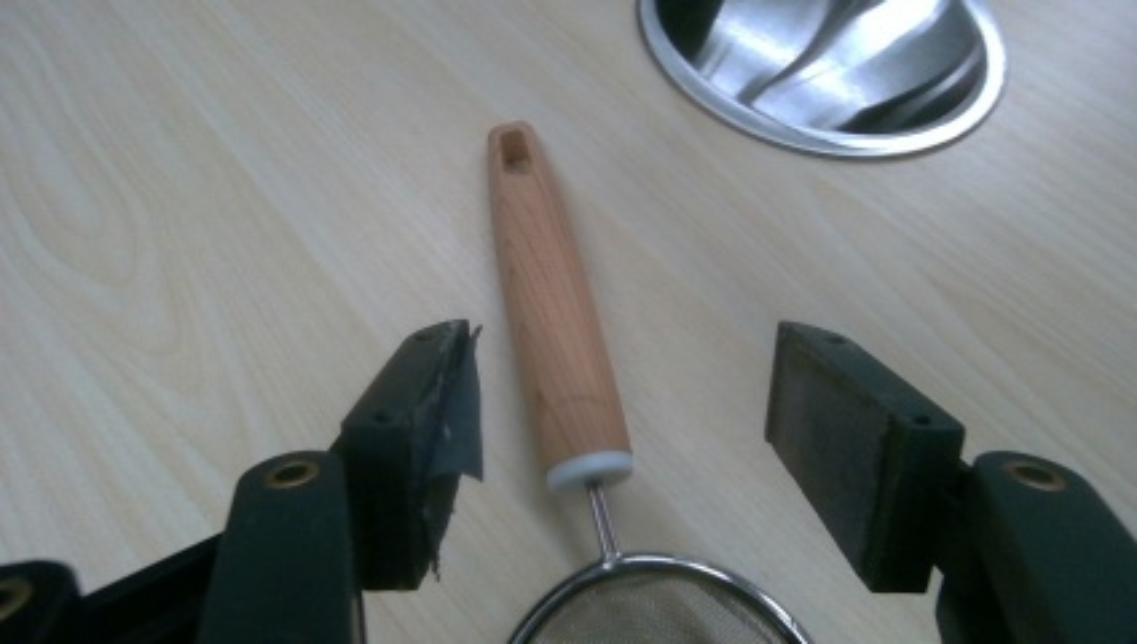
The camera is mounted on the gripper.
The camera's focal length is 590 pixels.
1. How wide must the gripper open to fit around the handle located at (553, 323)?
Edge to edge, the handle located at (553, 323) spans 22 mm.
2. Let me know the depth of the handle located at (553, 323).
The z-distance from the camera to the handle located at (553, 323) is 146 mm.
